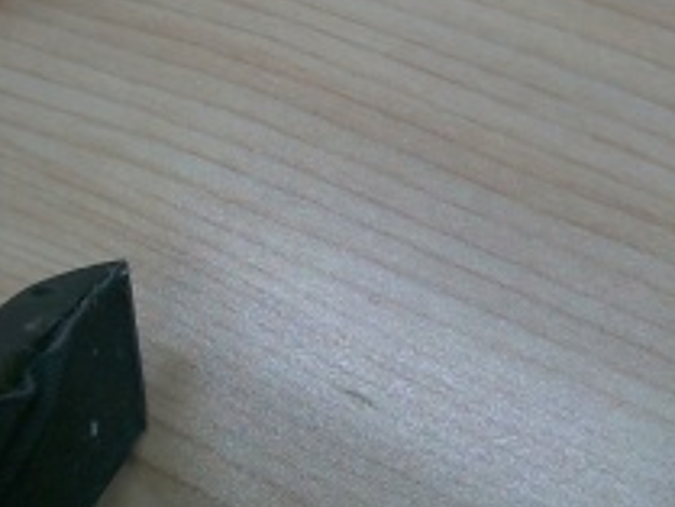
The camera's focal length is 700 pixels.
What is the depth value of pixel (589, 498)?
9.3 centimetres.
